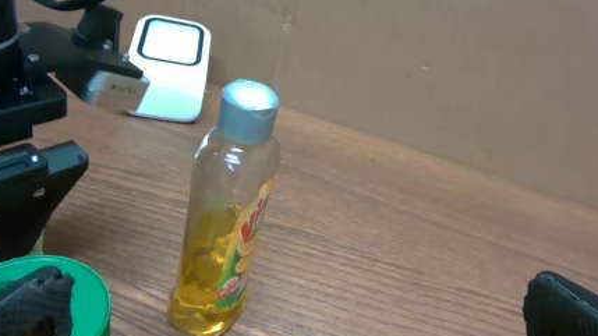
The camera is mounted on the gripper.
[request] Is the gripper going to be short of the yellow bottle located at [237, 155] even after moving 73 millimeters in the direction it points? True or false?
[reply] True
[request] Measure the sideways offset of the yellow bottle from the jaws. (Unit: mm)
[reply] Left by 39 millimeters
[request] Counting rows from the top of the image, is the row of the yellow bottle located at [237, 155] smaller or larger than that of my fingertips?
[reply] Smaller
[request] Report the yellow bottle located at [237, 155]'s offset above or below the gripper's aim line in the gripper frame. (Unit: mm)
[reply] Down by 43 millimeters
